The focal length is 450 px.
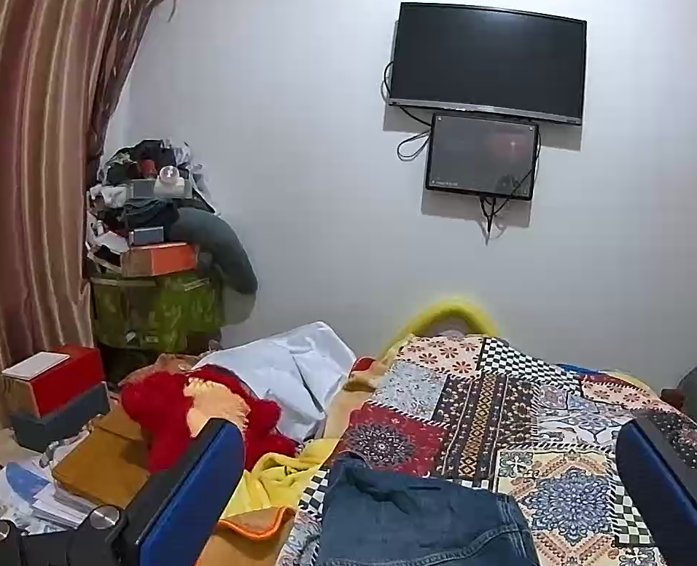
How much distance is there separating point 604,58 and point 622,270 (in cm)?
87.9

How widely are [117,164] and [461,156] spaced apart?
151.7 centimetres

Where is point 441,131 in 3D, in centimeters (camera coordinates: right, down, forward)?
(33.4, -57.3, 159.1)

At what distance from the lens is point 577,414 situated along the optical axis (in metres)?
0.748

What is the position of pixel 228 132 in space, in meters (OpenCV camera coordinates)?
(-0.563, -0.676, 1.908)

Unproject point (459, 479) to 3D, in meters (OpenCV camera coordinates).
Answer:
(0.153, 0.287, 0.591)

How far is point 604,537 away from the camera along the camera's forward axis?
0.425m

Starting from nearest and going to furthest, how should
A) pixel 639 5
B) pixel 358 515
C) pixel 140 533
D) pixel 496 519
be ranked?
1. pixel 140 533
2. pixel 496 519
3. pixel 358 515
4. pixel 639 5

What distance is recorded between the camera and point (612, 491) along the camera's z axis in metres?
0.495

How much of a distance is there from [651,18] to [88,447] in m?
2.299

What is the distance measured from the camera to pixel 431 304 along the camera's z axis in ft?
5.874

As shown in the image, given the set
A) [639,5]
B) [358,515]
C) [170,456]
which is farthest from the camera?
[639,5]

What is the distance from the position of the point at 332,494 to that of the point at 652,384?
66.82 inches

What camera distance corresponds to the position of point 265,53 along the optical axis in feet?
5.911

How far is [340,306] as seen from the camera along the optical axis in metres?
1.900

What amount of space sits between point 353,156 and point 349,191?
0.144 m

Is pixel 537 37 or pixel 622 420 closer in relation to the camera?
pixel 622 420

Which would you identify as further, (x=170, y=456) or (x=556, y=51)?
(x=556, y=51)

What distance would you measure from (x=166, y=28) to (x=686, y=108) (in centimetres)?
246.9

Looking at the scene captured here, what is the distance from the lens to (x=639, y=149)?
143.2 centimetres

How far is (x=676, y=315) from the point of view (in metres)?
1.492

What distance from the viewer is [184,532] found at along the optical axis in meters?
0.085
